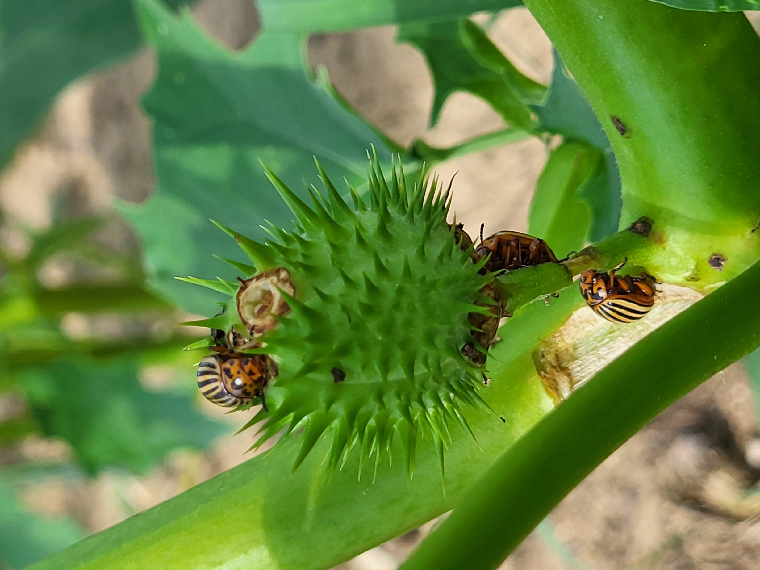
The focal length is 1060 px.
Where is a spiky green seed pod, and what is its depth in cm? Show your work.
Position in the image: (367, 320)
Endpoints: (360, 468), (372, 162)
Span in pixels = sqrt((372 - 360)^2 + (468 - 162)^2) = 306 px
Actual span ≈ 3.6 cm
Depth = focal length * actual span / span in pixels = 1060 * 3.6 / 306 = 12.5 cm
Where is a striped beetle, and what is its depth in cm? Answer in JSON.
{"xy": [233, 375], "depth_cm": 13.0}
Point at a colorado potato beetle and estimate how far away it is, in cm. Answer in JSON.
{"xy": [514, 251], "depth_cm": 13.4}
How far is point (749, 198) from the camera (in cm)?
12.8
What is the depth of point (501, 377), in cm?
13.4
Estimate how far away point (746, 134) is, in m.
0.125
